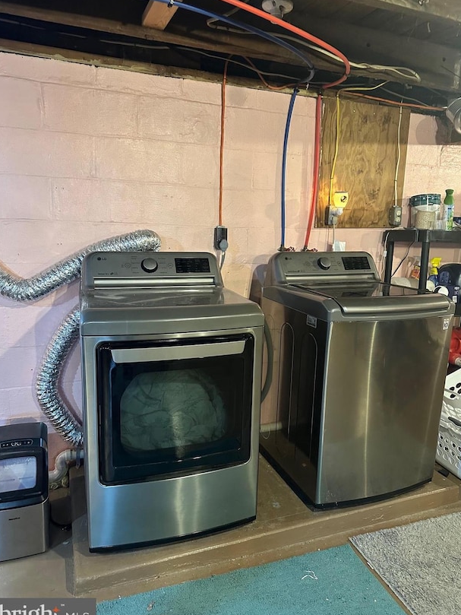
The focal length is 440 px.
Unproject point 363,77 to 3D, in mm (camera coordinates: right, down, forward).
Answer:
(696, -1205, 2288)

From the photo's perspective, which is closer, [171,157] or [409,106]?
[171,157]

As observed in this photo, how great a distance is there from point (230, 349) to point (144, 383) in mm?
307

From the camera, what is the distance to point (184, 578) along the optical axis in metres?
1.53

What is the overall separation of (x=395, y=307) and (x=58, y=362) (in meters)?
1.39

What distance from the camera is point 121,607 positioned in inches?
55.9

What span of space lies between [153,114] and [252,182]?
0.57m

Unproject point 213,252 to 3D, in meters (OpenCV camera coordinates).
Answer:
(-0.09, -0.27, 2.18)

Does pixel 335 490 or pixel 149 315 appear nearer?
pixel 149 315

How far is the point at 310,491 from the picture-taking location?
1783 mm

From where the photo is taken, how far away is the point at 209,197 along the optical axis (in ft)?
7.00

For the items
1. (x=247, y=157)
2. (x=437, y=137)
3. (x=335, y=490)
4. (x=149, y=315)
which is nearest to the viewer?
(x=149, y=315)

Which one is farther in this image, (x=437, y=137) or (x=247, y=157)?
(x=437, y=137)

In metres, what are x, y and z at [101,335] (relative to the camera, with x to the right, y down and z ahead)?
(-0.39, 0.09, 1.33)

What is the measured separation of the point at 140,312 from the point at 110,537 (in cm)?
78

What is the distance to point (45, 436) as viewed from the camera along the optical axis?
1807mm

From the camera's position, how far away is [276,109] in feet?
7.17

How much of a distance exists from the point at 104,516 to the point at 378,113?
7.72 ft

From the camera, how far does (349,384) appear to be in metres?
1.66

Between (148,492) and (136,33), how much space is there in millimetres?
1739

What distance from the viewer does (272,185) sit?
7.37 ft

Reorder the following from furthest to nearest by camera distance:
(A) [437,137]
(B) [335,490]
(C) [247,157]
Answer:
(A) [437,137] → (C) [247,157] → (B) [335,490]

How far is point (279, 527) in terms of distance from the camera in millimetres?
1670
